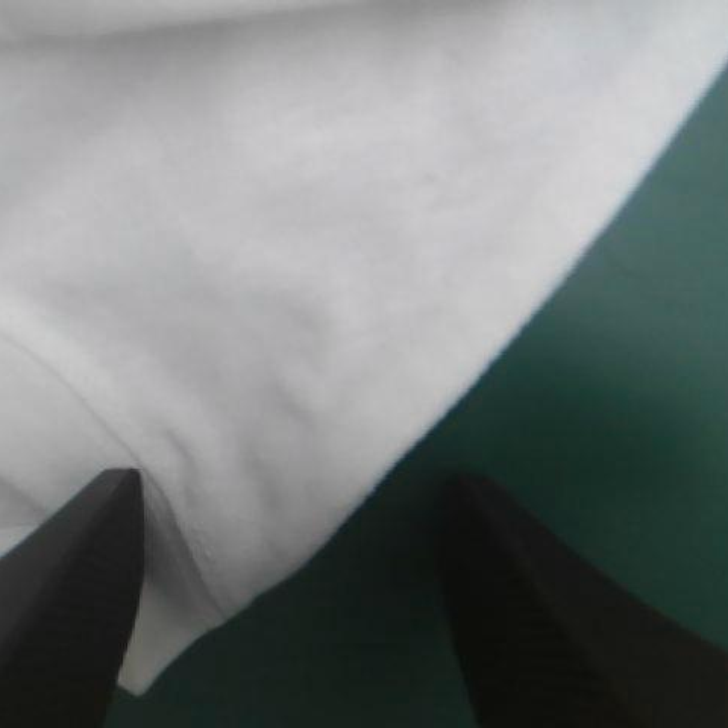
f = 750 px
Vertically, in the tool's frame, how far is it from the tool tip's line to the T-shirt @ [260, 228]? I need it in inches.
1.8 in up.
